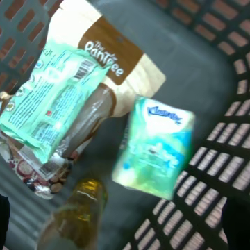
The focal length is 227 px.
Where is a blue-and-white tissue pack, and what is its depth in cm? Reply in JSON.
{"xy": [157, 148], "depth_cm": 17.6}
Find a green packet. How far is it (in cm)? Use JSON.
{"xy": [53, 98], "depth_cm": 23.8}
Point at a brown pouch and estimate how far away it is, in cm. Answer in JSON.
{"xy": [129, 69], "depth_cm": 26.3}
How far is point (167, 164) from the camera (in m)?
0.17
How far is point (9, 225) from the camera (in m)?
0.30
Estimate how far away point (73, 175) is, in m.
0.30
